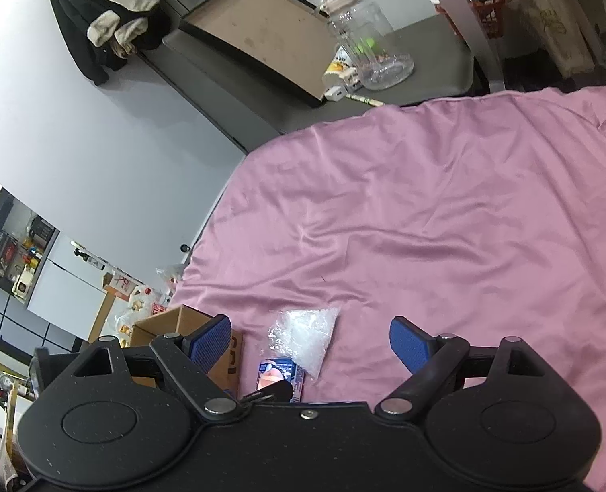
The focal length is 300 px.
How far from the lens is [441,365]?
7.1cm

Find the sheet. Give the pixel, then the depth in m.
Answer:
(441, 223), 0.256 m

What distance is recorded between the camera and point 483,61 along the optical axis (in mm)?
407

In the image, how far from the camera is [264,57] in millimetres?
597

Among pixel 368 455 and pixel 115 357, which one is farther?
pixel 115 357

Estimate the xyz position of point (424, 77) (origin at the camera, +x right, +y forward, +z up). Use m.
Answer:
(0.215, 0.440, 0.299)

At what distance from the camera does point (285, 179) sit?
1.542 ft

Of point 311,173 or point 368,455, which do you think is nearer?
point 368,455

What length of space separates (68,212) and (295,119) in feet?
3.70

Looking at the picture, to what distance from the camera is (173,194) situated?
1.41 meters

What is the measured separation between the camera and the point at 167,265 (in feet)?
4.61

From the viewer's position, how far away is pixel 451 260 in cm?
23.3

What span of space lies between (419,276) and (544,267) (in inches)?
4.38

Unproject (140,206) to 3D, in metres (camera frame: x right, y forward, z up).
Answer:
(-0.785, 1.294, 0.190)

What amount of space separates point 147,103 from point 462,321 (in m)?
1.57

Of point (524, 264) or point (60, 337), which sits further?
point (60, 337)

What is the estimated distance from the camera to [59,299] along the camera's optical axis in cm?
183.4

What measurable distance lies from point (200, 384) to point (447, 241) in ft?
0.78
